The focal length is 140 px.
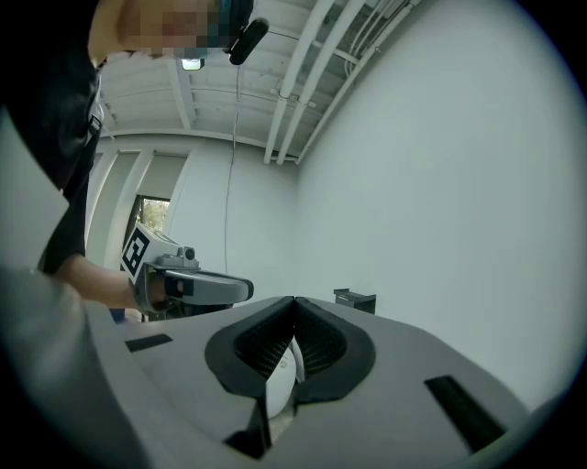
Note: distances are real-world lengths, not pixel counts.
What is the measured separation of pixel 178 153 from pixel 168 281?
2460mm

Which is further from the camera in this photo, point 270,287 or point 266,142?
point 266,142

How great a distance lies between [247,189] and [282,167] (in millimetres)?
622

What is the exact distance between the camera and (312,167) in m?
1.47

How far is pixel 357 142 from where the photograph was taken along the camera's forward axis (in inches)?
30.74

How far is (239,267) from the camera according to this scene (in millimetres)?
1427

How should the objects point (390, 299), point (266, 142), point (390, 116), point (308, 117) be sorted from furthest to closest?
point (266, 142) → point (308, 117) → point (390, 116) → point (390, 299)

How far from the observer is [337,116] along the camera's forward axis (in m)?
1.04

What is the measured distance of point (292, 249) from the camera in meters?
1.66

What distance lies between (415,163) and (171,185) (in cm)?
245.1

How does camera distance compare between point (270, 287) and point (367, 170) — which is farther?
point (270, 287)

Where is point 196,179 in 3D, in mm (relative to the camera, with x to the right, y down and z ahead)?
(-1206, -624, 1456)

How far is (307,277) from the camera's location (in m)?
1.17

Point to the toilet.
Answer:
(278, 388)

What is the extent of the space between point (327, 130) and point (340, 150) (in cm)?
46.4

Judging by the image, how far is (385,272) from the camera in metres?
0.50

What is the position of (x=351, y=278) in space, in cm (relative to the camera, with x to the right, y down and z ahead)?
(30.2, 26.1, 68.1)

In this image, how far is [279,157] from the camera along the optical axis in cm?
171.6
